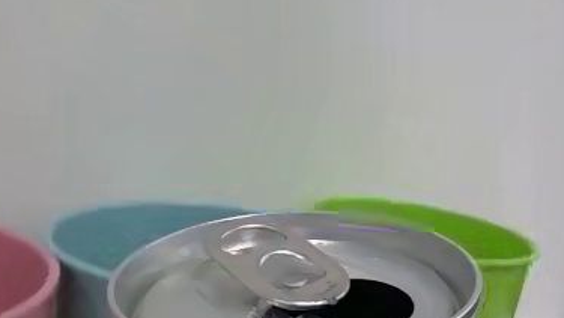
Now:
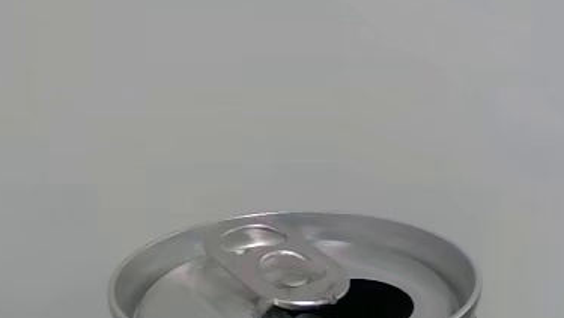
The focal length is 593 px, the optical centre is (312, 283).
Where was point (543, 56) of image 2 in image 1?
out of view
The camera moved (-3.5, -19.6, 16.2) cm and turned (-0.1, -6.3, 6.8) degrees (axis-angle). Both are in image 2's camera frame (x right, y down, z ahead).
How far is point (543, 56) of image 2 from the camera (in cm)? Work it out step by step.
Match in image 1: out of view, so can't triangulate
Estimated depth ≈ 26.8 cm
